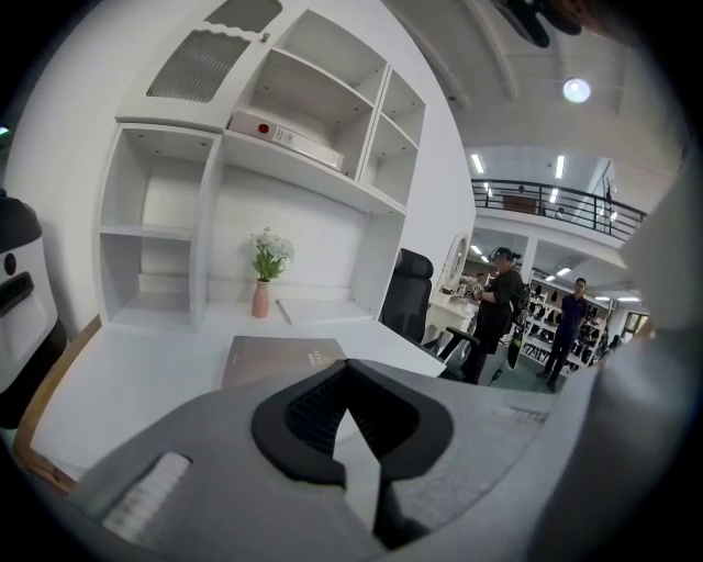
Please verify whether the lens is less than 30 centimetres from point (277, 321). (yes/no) no
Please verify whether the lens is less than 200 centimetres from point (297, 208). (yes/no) yes
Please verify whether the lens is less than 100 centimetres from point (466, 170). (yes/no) no
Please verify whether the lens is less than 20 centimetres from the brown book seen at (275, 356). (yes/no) no
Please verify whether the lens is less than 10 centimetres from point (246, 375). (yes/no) no
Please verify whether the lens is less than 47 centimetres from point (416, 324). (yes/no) no
